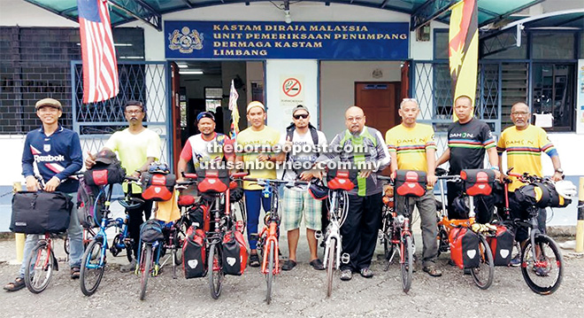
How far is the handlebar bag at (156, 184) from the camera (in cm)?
391.0
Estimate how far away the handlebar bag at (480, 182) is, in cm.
393.4
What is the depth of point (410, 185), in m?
3.904
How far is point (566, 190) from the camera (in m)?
3.914
